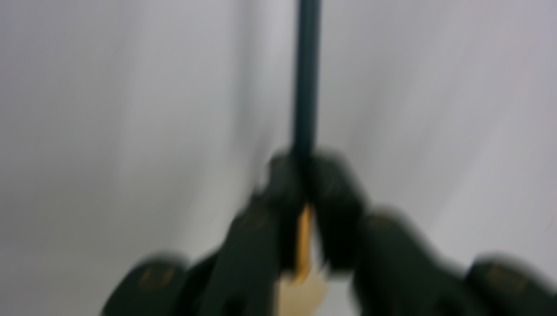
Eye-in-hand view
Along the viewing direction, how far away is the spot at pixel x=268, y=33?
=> 11.6 cm
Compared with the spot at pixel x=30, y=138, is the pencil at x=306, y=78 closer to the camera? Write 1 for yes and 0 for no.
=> 1
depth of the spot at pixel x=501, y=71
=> 13.9 cm
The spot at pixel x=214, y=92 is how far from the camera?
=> 12.1 cm
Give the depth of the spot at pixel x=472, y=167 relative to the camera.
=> 15.9 cm
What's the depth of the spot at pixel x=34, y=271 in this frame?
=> 14.0 cm
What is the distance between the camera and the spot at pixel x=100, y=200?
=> 13.1 cm
